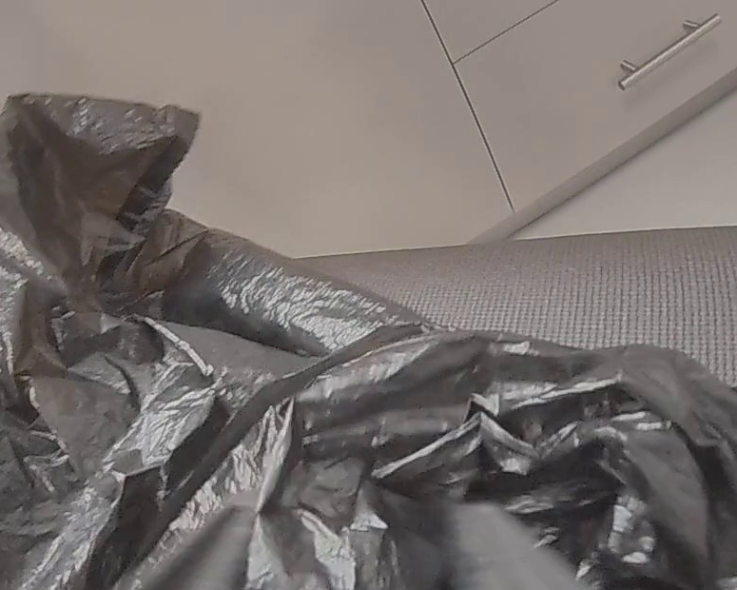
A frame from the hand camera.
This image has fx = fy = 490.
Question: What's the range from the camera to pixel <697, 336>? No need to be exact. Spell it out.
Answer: One hundred eight millimetres.

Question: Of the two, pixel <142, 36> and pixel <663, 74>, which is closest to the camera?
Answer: Pixel <142, 36>.

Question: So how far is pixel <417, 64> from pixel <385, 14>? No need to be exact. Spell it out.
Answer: Fifty-five millimetres.

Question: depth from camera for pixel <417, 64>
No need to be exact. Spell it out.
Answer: Three hundred ninety-one millimetres.

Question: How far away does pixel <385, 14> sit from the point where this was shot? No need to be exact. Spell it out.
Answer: Three hundred fifty-one millimetres.

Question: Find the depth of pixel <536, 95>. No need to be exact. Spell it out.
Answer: Four hundred fifty-three millimetres.

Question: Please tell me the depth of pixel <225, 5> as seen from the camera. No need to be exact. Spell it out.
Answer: Three hundred nine millimetres.

